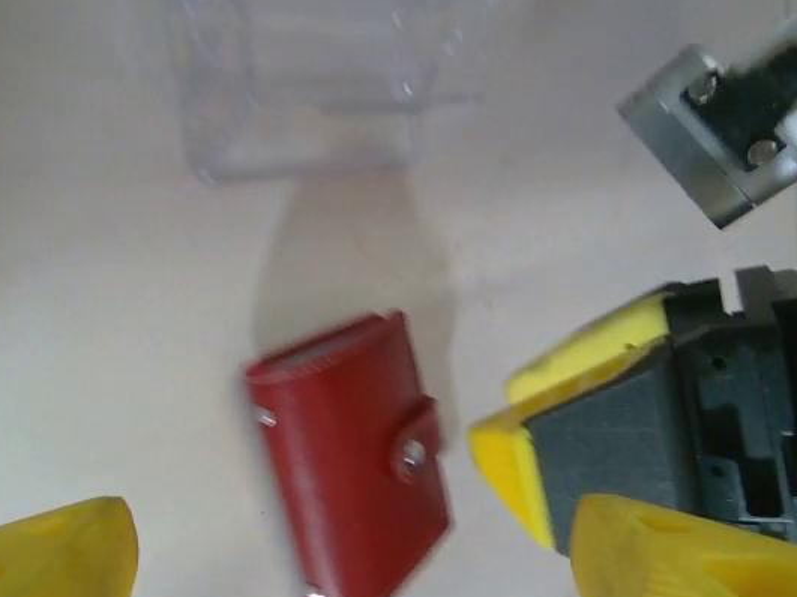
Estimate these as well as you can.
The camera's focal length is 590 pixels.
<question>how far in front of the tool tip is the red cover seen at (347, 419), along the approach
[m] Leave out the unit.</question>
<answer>0.106</answer>
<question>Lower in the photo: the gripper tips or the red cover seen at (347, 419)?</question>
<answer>the gripper tips</answer>
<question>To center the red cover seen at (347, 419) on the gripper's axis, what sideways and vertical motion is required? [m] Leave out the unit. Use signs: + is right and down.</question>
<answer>-0.001, 0.058</answer>
